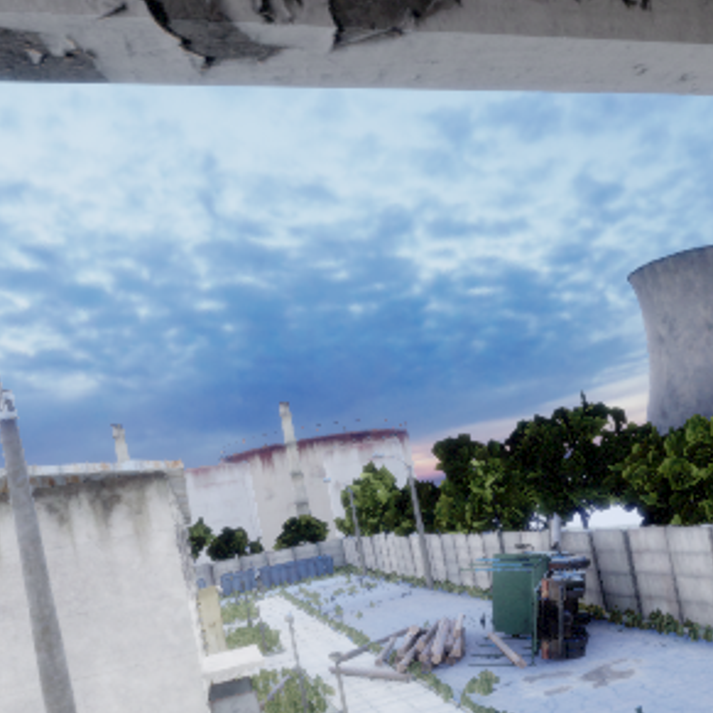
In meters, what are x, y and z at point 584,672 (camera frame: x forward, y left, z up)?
(22.83, -7.21, -10.06)

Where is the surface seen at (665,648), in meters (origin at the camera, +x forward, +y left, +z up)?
(23.68, -10.29, -9.72)

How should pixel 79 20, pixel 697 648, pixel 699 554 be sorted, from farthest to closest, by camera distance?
pixel 699 554 > pixel 697 648 > pixel 79 20

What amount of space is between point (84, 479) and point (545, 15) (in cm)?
1684

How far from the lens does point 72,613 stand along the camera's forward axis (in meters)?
17.0

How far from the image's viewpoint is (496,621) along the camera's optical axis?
30.7 meters

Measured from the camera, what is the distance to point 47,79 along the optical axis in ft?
7.98

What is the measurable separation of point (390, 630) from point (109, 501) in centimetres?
2519

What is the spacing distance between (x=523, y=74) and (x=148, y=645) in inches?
663

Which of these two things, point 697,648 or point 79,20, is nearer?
point 79,20

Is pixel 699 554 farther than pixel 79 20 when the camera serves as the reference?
Yes

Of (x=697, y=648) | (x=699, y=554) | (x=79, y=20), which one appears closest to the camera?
(x=79, y=20)

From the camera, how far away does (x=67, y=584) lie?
674 inches

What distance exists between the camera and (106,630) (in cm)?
1700

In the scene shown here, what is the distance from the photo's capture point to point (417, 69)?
2.56 meters

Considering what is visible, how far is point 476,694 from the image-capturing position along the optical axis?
23.0 meters

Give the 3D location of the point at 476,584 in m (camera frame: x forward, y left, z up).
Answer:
(48.43, -7.79, -14.82)

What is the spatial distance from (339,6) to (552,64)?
28.0 inches

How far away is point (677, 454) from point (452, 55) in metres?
31.1

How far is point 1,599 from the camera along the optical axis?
16.8 m

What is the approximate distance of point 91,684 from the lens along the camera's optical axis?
16696mm

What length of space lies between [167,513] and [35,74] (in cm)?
1628
